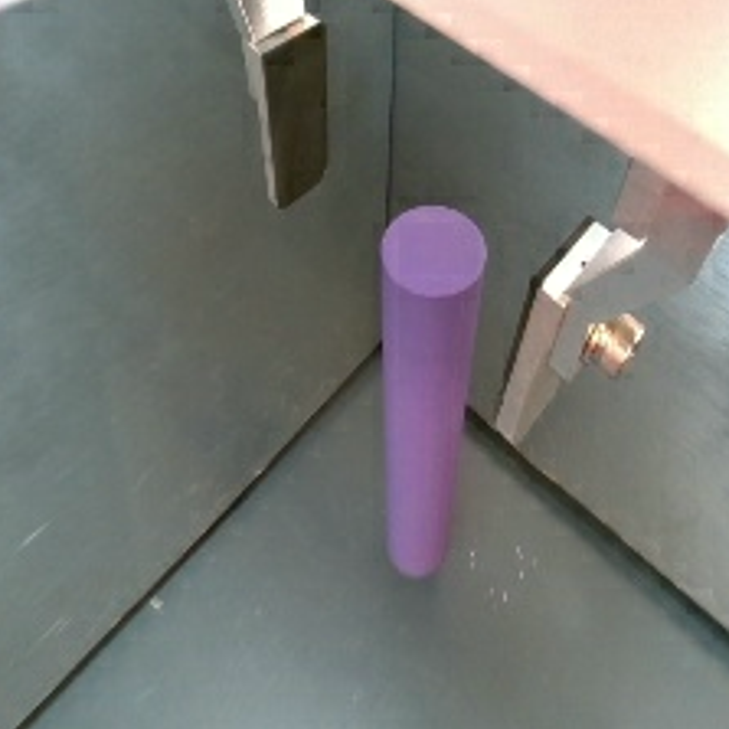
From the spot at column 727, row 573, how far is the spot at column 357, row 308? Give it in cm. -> Just about 21.7 centimeters.
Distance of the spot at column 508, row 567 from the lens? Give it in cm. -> Roughly 26.4 centimeters from the viewpoint.
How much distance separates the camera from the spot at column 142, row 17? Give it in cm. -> 26.2 centimeters from the camera.
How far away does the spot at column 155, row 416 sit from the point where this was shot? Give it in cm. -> Estimated at 26.0 centimeters.
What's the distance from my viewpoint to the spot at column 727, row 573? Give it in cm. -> It's 23.3 centimeters away.
